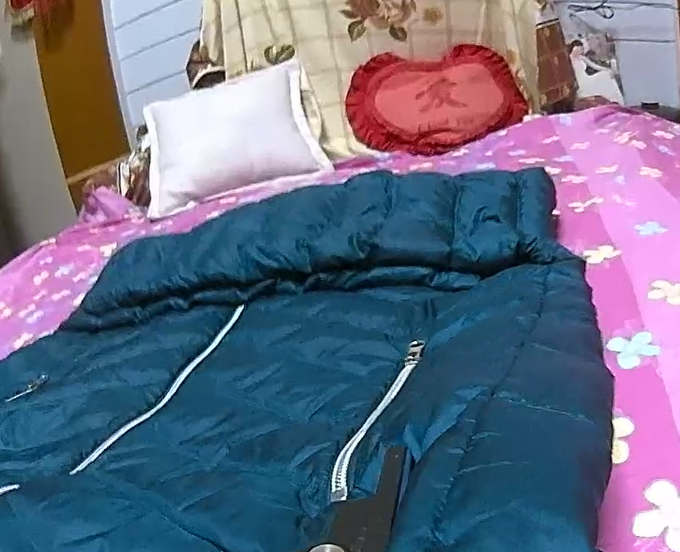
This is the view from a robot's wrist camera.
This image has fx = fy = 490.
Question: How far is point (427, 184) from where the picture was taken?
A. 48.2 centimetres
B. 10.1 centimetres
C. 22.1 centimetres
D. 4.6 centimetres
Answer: A

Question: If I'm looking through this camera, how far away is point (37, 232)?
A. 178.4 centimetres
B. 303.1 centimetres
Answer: A

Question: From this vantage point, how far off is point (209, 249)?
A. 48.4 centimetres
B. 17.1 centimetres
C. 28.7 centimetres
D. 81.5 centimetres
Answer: A

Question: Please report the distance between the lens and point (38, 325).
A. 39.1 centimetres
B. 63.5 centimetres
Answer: B

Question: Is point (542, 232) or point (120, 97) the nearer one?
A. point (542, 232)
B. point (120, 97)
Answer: A

